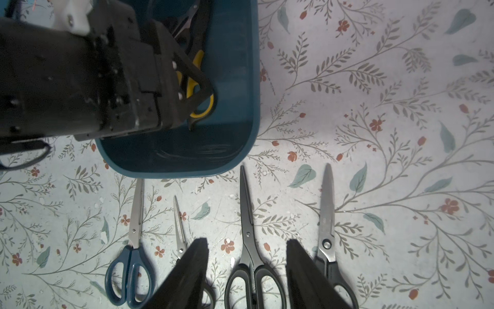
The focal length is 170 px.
Distance between end-effector fingertips and the steel-shanked scissors @ (x=132, y=258)? Roughly is fine. Don't use digits.
=> Twenty-one centimetres.
Distance between end-effector fingertips and the black-handled scissors @ (x=251, y=264)? Roughly is fine. Don't use digits.
=> Thirteen centimetres.
